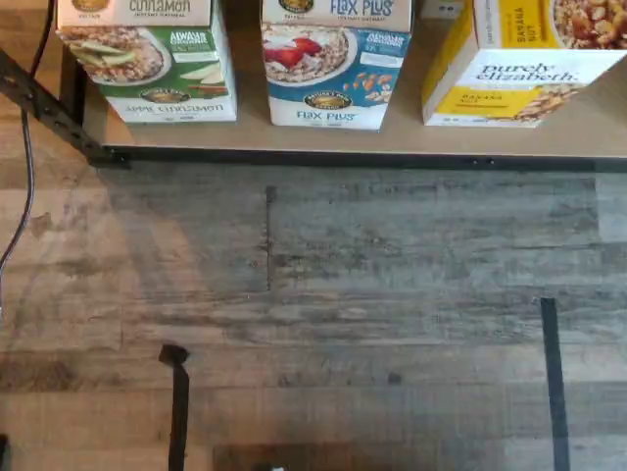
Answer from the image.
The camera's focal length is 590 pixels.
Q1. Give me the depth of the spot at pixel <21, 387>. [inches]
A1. 28.1 in

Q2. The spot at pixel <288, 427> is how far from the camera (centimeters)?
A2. 71.5 cm

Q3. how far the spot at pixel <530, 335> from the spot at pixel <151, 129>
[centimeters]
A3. 51.6 cm

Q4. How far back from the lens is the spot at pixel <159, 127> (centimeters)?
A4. 67.2 cm

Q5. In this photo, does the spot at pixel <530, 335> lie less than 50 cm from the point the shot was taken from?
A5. Nope

